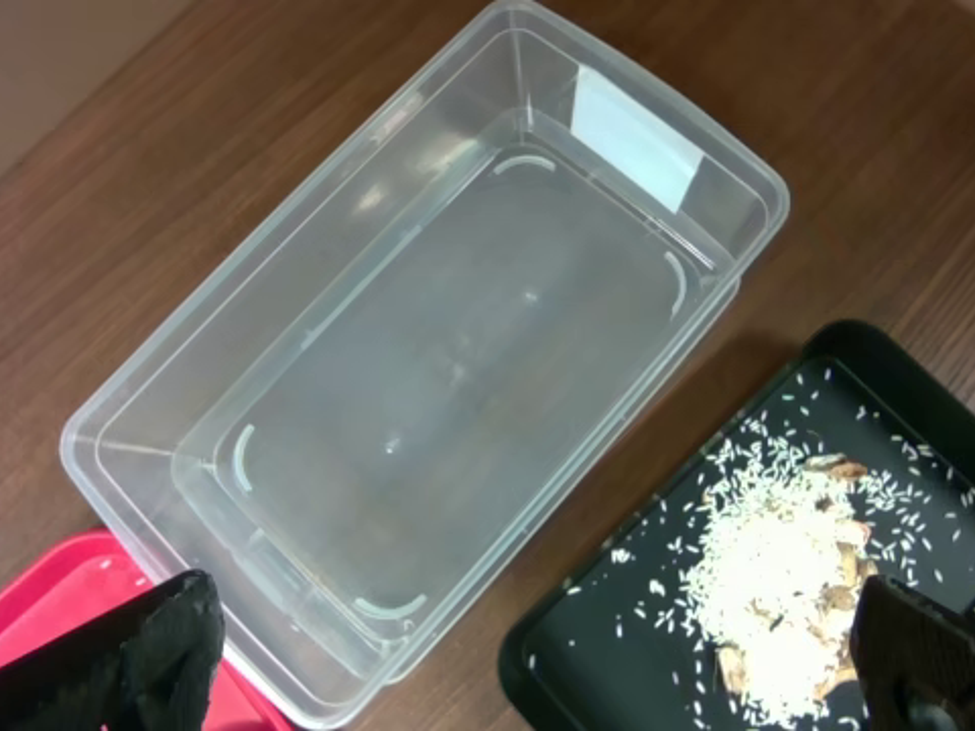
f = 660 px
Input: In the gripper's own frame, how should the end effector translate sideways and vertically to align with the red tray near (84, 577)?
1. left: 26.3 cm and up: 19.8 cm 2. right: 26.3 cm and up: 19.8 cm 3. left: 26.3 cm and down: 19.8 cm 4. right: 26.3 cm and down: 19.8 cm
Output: 3
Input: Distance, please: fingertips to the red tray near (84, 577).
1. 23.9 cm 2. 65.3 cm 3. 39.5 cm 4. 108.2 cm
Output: 3
